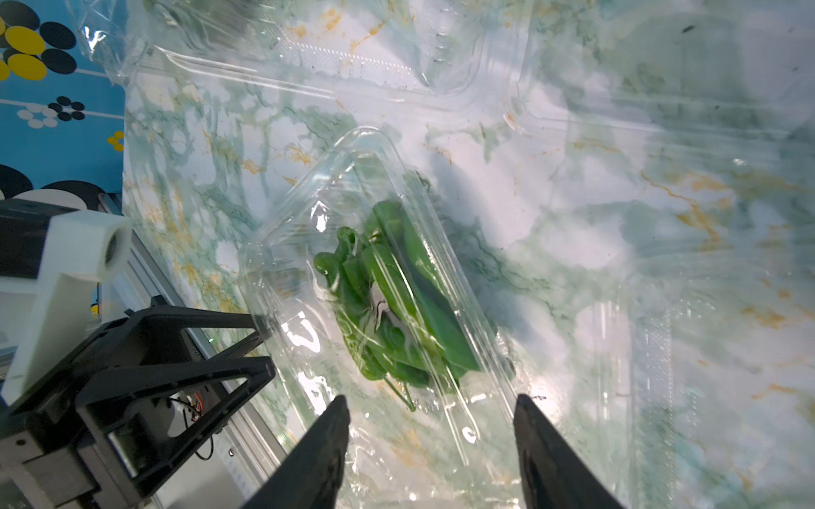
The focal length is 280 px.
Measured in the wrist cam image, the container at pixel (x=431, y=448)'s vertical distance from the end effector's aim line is 122 millimetres down.
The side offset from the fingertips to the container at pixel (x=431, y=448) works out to 7 millimetres right.
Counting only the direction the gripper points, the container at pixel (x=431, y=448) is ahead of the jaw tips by 61 millimetres.
